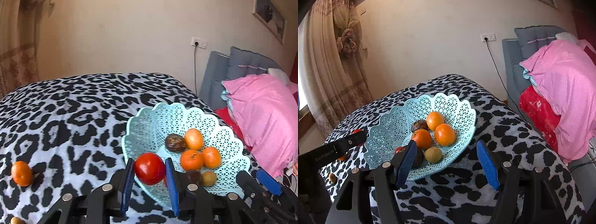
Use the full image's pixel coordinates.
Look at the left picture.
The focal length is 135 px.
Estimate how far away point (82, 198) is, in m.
0.067
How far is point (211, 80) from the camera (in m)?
1.222
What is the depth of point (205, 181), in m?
0.186
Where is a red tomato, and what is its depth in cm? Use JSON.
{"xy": [149, 168], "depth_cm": 11.0}
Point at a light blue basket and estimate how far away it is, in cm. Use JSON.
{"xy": [228, 136], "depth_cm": 24.2}
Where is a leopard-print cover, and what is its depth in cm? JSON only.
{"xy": [63, 125], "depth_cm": 23.8}
